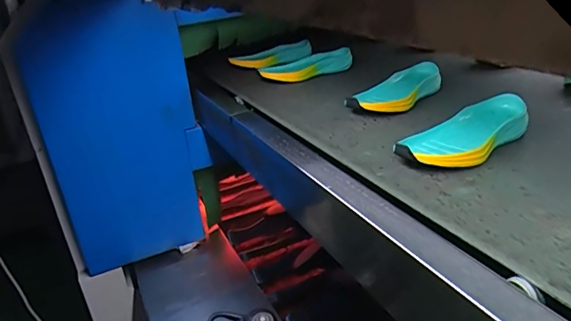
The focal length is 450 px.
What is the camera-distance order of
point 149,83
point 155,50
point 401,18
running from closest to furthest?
point 401,18 < point 155,50 < point 149,83

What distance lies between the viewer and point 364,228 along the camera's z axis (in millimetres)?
1037

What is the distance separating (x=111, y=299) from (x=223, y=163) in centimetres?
45.1

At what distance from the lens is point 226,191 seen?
1.538m

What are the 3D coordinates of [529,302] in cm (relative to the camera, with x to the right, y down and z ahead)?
(18.2, 10.6, 33.9)

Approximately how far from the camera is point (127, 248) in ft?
5.691

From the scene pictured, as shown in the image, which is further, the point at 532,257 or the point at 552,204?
the point at 552,204

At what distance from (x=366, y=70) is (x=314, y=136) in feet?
1.215

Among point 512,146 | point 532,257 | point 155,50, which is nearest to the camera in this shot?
point 532,257

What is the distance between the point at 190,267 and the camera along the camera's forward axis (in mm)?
1121

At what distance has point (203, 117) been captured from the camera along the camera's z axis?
1.023 m

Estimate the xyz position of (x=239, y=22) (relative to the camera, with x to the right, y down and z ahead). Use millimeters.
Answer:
(-102, -304, 1002)

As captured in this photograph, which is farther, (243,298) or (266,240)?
(266,240)

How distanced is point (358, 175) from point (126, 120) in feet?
2.798

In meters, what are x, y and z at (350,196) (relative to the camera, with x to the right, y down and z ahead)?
(0.071, 0.039, 0.499)

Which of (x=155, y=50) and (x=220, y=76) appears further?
(x=220, y=76)

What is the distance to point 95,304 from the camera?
1.137 meters

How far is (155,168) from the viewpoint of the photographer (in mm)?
1443

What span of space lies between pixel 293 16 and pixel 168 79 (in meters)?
0.344

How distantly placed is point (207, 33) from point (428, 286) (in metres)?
0.678

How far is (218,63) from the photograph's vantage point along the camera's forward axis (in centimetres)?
111.5

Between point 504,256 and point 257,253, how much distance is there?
35.95 inches

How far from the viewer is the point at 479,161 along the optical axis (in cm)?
55.2
